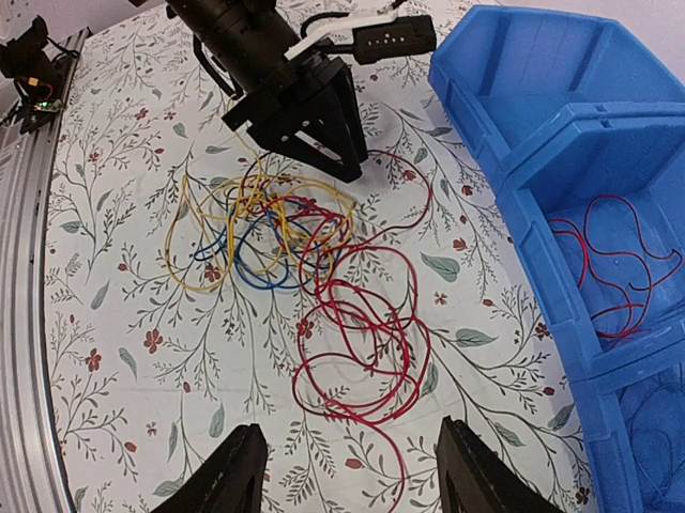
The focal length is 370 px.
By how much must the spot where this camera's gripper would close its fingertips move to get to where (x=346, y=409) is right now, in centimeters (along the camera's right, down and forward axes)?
(0.0, 5.3, 13.9)

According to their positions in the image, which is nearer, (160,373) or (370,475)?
(370,475)

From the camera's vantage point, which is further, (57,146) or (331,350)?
(57,146)

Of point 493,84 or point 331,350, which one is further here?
point 493,84

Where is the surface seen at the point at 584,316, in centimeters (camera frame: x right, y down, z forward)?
(15.5, 4.0, 19.8)

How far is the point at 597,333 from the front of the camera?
24.0 cm

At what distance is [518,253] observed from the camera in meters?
0.253

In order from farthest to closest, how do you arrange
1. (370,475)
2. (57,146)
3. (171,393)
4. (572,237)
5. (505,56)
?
1. (57,146)
2. (505,56)
3. (572,237)
4. (171,393)
5. (370,475)

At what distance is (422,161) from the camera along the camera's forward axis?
321 mm

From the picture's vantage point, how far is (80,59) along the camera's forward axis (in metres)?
0.458

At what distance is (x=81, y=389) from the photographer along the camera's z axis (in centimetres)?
23.5

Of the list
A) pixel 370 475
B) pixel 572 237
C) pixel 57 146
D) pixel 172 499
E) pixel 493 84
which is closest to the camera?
pixel 172 499

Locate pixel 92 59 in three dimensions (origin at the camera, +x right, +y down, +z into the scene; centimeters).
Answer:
(-42.2, -32.7, 45.0)

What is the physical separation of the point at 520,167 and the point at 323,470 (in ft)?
0.820

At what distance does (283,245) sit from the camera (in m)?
0.287

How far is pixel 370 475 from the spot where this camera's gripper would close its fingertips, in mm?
153

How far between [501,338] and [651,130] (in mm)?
208

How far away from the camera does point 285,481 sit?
21.1 centimetres

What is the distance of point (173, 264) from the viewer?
28.3cm

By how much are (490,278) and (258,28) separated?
0.820 feet

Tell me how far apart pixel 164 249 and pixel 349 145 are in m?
0.179

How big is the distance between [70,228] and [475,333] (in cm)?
39.2

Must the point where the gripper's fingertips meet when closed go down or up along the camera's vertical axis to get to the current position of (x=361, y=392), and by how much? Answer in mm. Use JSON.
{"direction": "down", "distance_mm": 43}

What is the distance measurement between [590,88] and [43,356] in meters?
0.656

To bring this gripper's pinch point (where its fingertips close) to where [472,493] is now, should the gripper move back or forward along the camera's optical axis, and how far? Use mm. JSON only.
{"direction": "back", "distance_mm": 24}

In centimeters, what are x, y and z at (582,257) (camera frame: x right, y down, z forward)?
(20.8, 0.3, 27.3)

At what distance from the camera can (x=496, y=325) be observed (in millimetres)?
254
